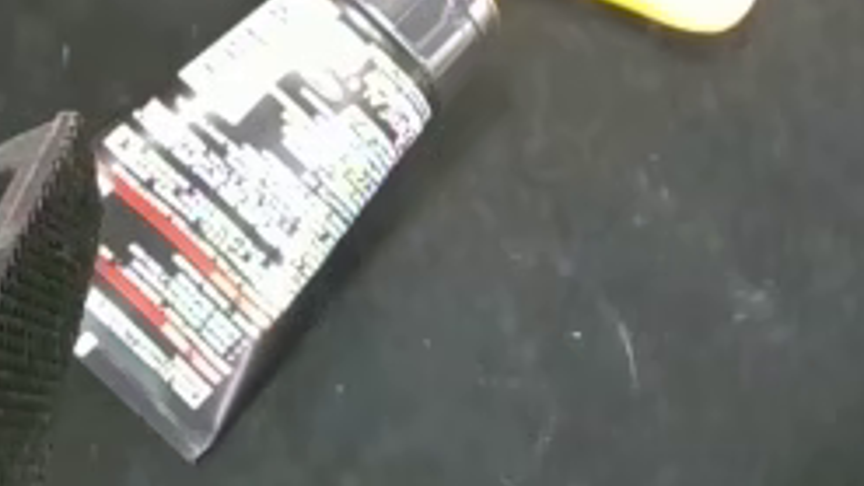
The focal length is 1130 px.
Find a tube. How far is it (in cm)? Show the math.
Pixel: (271, 197)
Edges: (166, 98), (355, 225)
Span in the image = √((355 − 166)² + (225 − 98)²) = 228 px
True span ≈ 5.3 cm
Depth = focal length × true span / span in the image = 1130 × 5.3 / 228 = 26.3 cm
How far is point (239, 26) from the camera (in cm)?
27.1
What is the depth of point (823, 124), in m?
0.347
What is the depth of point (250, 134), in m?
0.262
